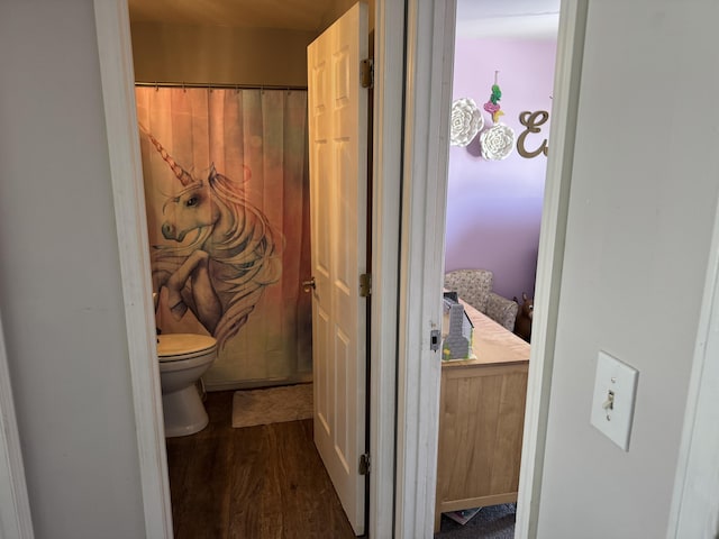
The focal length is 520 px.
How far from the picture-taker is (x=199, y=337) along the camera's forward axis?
3.03 m

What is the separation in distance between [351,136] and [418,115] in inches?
13.6

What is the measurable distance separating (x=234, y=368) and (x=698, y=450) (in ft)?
10.3

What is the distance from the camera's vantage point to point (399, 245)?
1.69m

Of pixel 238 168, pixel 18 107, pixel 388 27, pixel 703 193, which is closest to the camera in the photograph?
pixel 703 193

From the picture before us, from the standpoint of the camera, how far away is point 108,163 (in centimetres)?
136

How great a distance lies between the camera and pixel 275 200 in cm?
323

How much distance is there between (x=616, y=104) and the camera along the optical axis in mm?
693

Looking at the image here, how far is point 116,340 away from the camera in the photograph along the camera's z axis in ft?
4.78

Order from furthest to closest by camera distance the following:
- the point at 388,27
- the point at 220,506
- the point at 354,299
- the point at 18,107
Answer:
the point at 220,506, the point at 354,299, the point at 388,27, the point at 18,107

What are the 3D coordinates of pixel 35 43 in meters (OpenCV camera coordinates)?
(-0.80, -0.56, 1.27)

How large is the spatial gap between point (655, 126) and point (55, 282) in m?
1.42

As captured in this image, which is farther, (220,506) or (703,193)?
(220,506)

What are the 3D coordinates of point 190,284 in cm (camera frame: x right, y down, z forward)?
(-107, 10, 325)

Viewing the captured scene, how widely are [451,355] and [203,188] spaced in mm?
1902

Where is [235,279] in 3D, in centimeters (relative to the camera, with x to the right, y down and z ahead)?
(-80, 6, 330)

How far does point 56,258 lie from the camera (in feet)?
4.53

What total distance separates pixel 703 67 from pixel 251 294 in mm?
3007

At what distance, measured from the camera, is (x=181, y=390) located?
287 cm

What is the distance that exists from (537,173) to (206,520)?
127 inches

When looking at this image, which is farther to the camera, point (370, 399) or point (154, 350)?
point (370, 399)

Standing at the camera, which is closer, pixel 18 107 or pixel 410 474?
pixel 18 107

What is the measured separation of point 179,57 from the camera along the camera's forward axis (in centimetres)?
304
